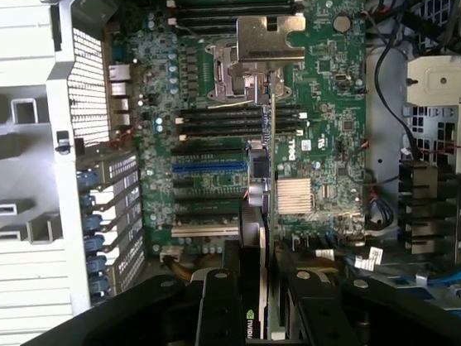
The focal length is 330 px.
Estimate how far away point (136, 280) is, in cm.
37.6
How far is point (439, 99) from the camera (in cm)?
32.1
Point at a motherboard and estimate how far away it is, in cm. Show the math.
Position in the image: (204, 118)
Edge pixels: (132, 127), (365, 117)
Apparent size = √((365 - 132)² + (127 - 117)²) = 233 px
Real size ≈ 28.8 cm
Depth = focal length × real size / apparent size = 330 × 28.8 / 233 = 40.8 cm
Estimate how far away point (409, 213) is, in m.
0.348
